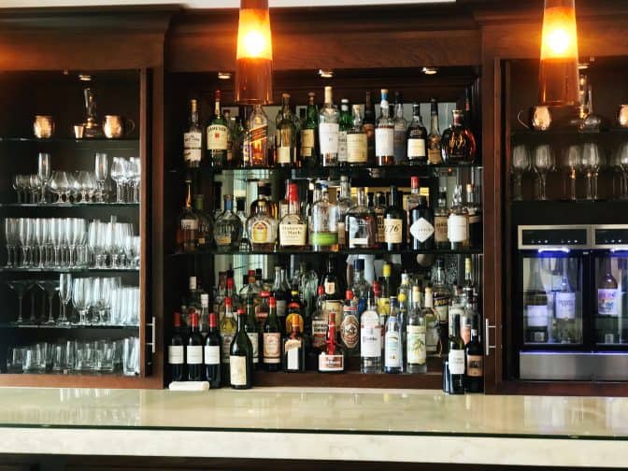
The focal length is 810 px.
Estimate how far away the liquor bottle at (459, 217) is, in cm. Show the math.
Edges: (458, 184), (458, 249)
Real span: about 27.5 cm
Span in pixels = 249 - 184 = 65 px
Depth = focal length * real span / span in pixels = 810 * 27.5 / 65 = 342.7 cm
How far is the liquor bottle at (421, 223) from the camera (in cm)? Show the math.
Edges: (420, 195), (423, 250)
Real span: about 23.2 cm
Span in pixels = sqrt((423 - 420)^2 + (250 - 195)^2) = 55 px
Depth = focal length * real span / span in pixels = 810 * 23.2 / 55 = 341.7 cm
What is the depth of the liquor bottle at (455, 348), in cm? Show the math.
Edges: (457, 313), (454, 394)
Real span: about 32.5 cm
Span in pixels = sqrt((457 - 454)^2 + (394 - 313)^2) = 81 px
Depth = focal length * real span / span in pixels = 810 * 32.5 / 81 = 325.0 cm
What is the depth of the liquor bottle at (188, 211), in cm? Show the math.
Edges: (189, 178), (185, 251)
Real span: about 32.0 cm
Span in pixels = sqrt((189 - 185)^2 + (251 - 178)^2) = 73 px
Depth = focal length * real span / span in pixels = 810 * 32.0 / 73 = 355.1 cm
